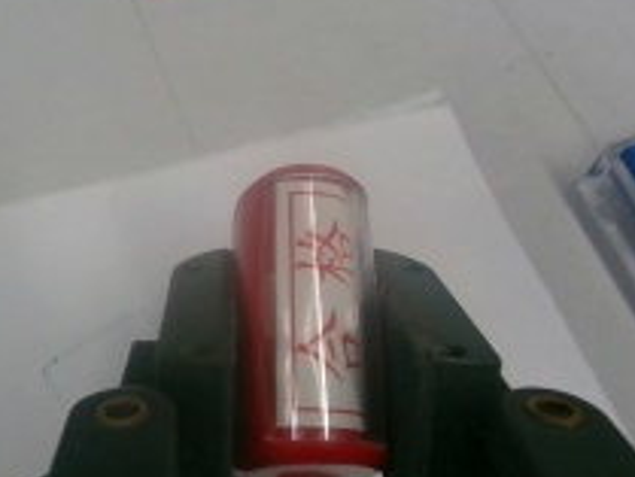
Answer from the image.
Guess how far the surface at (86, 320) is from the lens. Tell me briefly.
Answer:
4.9 inches, roughly.
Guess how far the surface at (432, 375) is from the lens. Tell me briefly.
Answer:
2.9 inches, roughly.
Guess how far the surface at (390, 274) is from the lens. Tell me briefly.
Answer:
3.8 inches, roughly.
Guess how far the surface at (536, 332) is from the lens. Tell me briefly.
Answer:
5.5 inches, roughly.
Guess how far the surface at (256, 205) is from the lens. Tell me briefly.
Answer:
4.0 inches, roughly.
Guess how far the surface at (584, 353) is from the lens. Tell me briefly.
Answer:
5.6 inches, roughly.
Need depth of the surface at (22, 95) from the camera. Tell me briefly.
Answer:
Looks like 5.9 inches.
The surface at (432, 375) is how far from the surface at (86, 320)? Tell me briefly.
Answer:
I get 3.0 inches.
